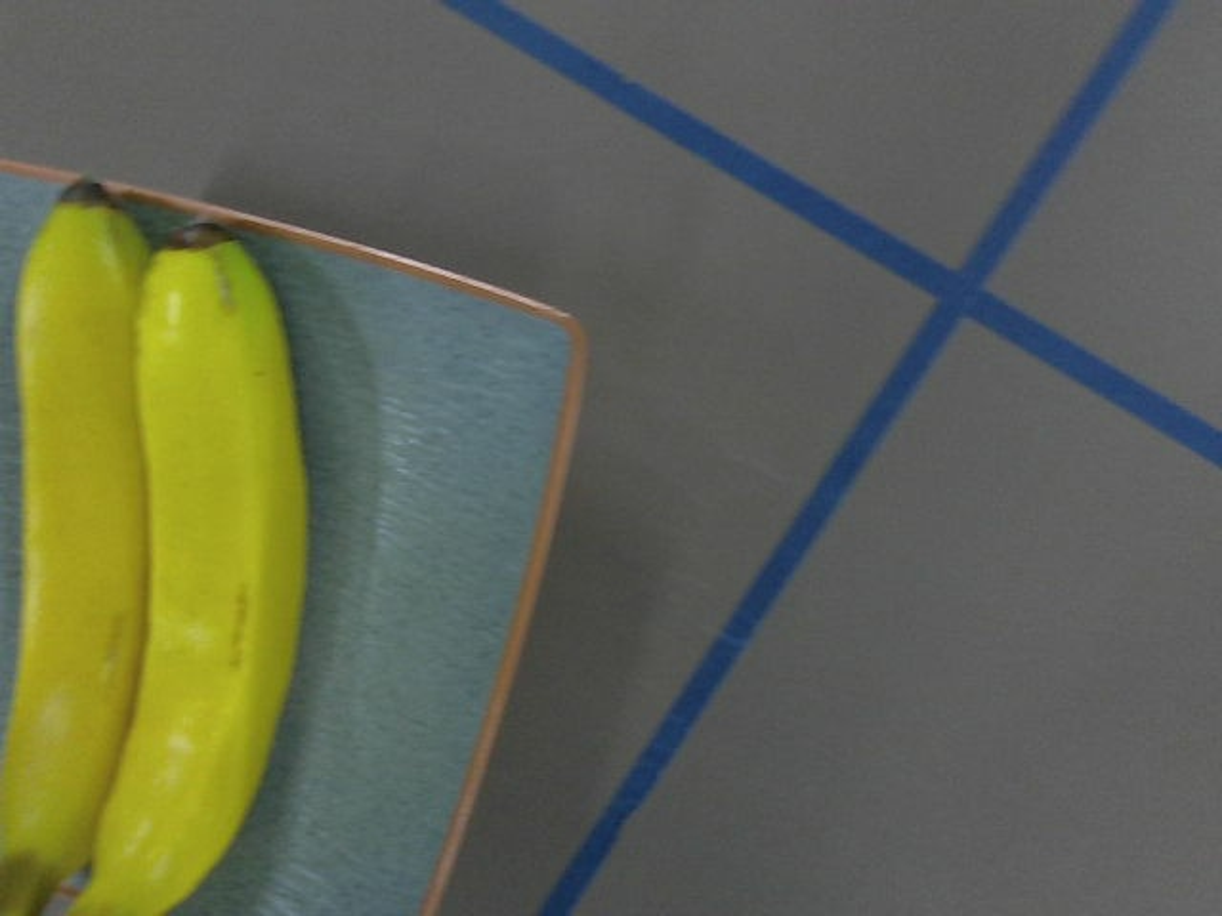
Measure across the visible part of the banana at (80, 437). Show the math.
Physical size ≈ 19.3 cm
Edge pixels: (67, 875), (89, 182)
Size in pixels = √((89 − 67)² + (875 − 182)²) = 693 px
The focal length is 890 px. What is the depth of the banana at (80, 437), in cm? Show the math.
Distance from the camera = focal length × physical size / size in pixels = 890 × 19.3 / 693 = 24.8 cm
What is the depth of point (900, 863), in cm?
31.0
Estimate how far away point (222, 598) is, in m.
0.242
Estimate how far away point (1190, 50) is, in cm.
28.0
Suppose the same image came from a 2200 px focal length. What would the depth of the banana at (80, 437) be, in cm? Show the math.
Distance from the camera = focal length × physical size / size in pixels = 2200 × 19.3 / 693 = 61.3 cm
